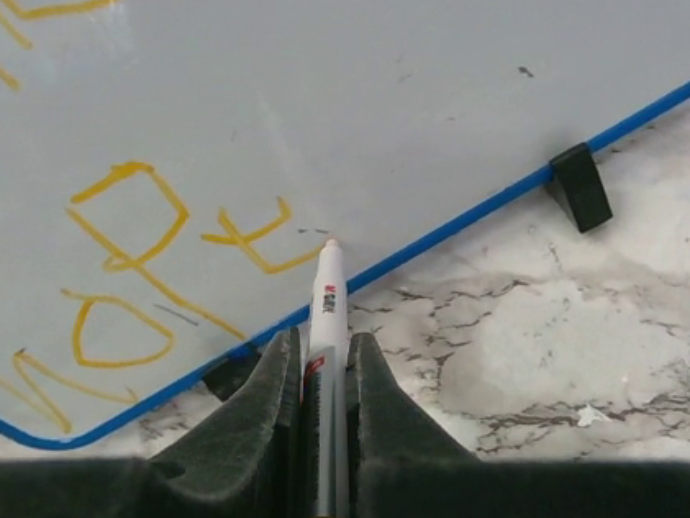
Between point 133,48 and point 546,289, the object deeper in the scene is point 546,289.
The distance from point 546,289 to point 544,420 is 4.6cm.
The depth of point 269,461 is 8.0cm.
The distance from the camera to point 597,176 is 21.3cm.
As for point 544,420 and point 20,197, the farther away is point 544,420.
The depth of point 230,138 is 18.4cm.
